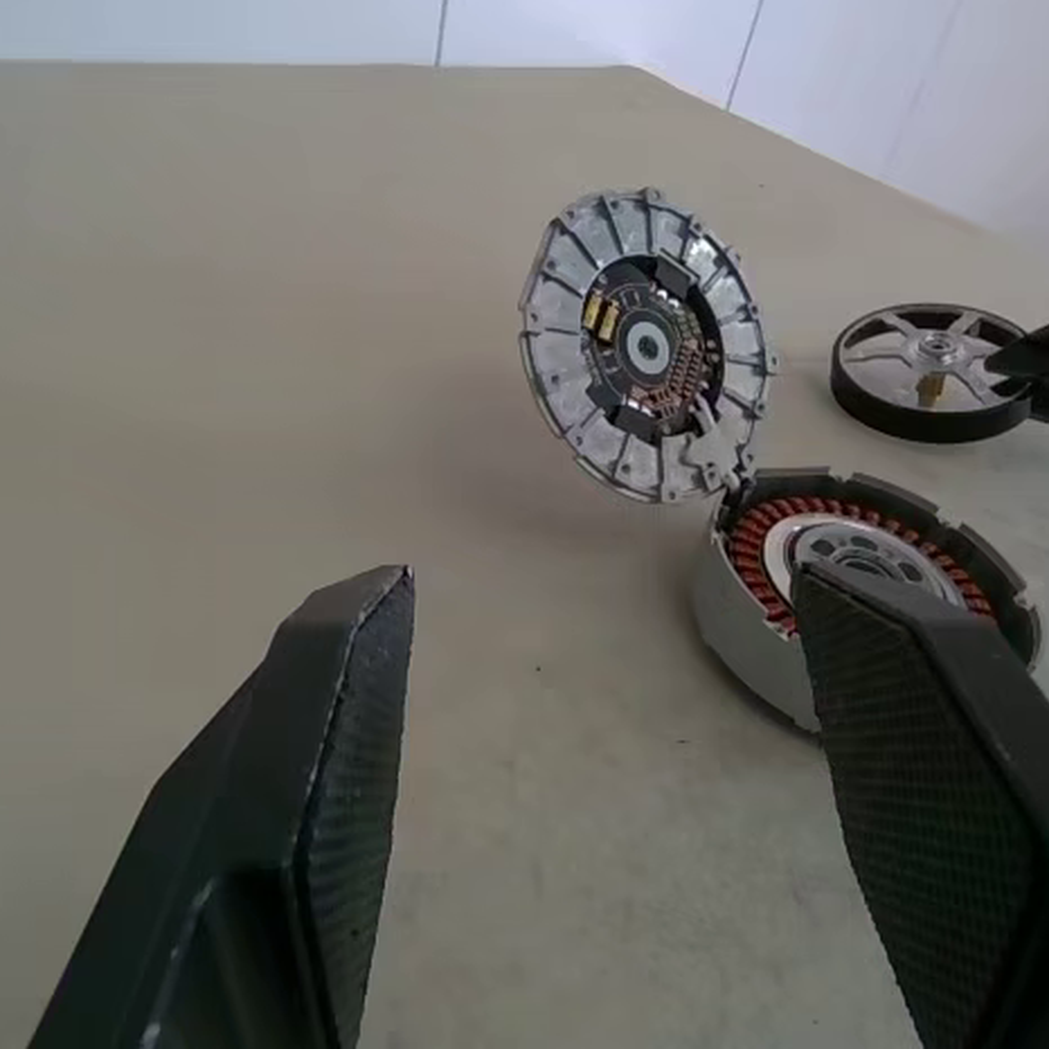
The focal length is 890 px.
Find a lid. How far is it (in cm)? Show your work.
Location: (651, 363)
Edge pixels: (590, 197), (697, 493)
Span in pixels = sqrt((697 - 590)**2 + (493 - 197)**2) = 315 px
Real span ~ 8.7 cm
Distance = focal length * real span / span in pixels = 890 * 8.7 / 315 = 24.6 cm
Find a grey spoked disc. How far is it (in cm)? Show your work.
Location: (906, 372)
Edge pixels: (831, 373), (993, 373)
Span in pixels = 993 - 831 = 162 px
Real span ~ 6.2 cm
Distance = focal length * real span / span in pixels = 890 * 6.2 / 162 = 34.1 cm
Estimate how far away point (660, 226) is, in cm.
24.9
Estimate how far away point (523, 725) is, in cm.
21.9
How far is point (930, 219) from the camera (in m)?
0.635
